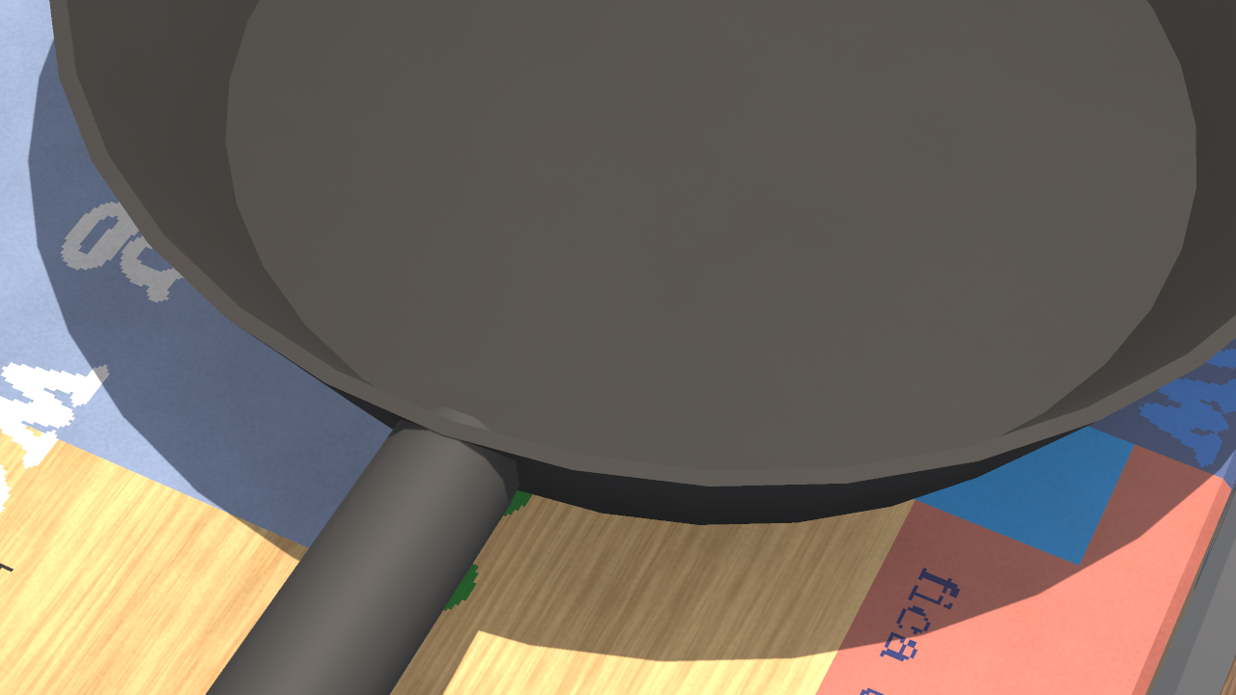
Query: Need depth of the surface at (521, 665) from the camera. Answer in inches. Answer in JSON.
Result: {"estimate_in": 16.8}
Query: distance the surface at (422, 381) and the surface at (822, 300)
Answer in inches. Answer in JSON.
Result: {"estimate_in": 2.9}
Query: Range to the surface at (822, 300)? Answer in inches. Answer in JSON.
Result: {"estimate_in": 18.5}
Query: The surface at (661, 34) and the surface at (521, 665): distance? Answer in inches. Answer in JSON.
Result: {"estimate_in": 5.7}
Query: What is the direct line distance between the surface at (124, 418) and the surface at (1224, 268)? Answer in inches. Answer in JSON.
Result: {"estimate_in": 7.6}
